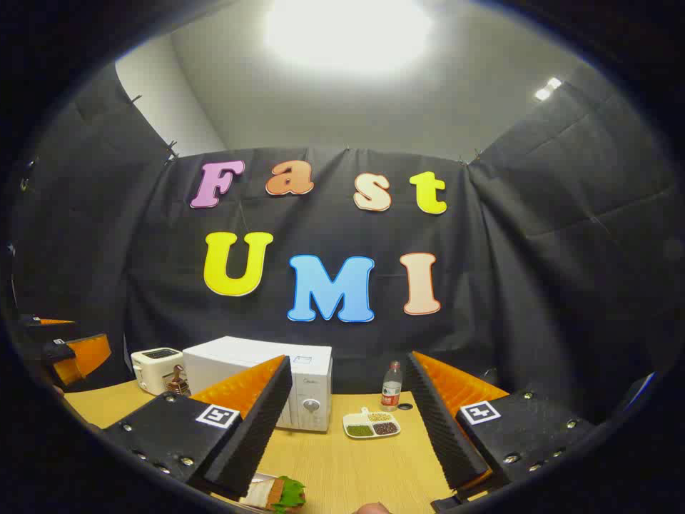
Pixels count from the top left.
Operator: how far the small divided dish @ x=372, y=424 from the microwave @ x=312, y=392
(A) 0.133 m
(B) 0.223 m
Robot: B
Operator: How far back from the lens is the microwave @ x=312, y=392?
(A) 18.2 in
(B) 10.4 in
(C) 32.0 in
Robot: A
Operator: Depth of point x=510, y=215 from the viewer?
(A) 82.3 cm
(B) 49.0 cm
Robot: A
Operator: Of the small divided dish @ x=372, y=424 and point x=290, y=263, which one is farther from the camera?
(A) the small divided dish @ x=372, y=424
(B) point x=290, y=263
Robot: B
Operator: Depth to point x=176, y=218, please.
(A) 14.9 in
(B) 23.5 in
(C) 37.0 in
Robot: C
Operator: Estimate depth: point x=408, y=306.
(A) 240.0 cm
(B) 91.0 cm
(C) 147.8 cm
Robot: B
